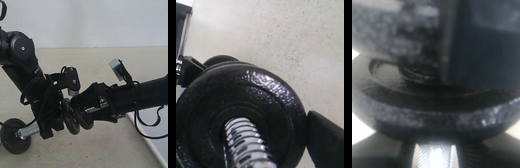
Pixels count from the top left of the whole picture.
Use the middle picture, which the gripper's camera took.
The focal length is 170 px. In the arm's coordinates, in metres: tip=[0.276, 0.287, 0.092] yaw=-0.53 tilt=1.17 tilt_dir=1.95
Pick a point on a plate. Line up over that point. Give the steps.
Plate: pixel (237, 105)
Going straight down, the gripper lands at: (239, 122)
Error right in the image ≈ 0.013 m
Error up in the image ≈ 0.010 m
Image right, in the arm's axes = (cos(yaw), sin(yaw)) = (cos(-0.53), sin(-0.53)) = (0.863, -0.506)
Image up, in the arm's axes = (-sin(yaw), cos(yaw)) = (0.506, 0.863)
Move = error right × image right + error up × image up = 0.013 × (0.863, -0.506) + 0.010 × (0.506, 0.863) = (0.016, 0.002) m
Target = tip + move = (0.276, 0.287) + (0.016, 0.002) = (0.292, 0.289) m
Length of the move = √(0.016² + 0.002²) = 0.016 m
Lined up already (within 0.02 m)? 0.016 < 0.02, so yes
